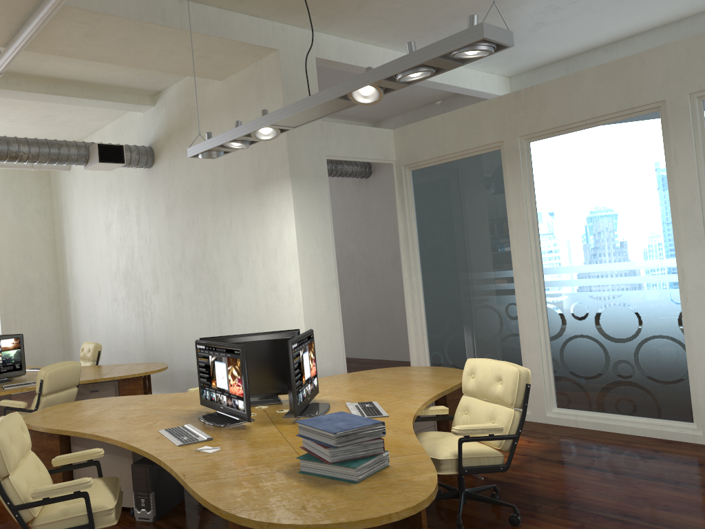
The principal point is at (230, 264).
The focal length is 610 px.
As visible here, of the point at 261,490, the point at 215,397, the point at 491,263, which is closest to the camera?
the point at 261,490

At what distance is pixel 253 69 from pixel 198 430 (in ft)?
14.3

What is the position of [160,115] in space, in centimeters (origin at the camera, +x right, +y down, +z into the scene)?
(-98, -208, 854)

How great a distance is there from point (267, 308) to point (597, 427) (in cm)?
343

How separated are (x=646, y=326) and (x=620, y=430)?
999 mm

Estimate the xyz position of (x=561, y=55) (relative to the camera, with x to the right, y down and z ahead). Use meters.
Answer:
(4.58, -2.89, 8.46)

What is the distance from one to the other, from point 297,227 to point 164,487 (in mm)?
3013

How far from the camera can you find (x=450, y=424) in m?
5.11

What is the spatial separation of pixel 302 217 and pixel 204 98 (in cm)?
222

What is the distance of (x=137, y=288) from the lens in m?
9.37

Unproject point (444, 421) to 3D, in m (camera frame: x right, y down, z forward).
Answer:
(1.80, 1.32, 5.13)

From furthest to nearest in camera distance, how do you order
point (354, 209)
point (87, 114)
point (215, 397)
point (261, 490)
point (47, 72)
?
point (354, 209) > point (87, 114) > point (47, 72) > point (215, 397) > point (261, 490)

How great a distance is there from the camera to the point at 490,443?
398cm

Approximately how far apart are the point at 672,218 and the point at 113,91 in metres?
6.50

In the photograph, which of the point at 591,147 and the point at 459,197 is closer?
the point at 591,147

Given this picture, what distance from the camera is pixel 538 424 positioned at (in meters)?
6.20

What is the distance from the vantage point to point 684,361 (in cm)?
530

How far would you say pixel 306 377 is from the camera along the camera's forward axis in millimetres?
4408

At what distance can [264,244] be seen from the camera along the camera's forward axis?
6877 mm

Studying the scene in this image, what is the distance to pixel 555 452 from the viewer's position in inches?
208

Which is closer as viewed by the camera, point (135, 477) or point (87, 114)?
point (135, 477)

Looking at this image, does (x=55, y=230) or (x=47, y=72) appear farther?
(x=55, y=230)

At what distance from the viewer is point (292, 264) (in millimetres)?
6509
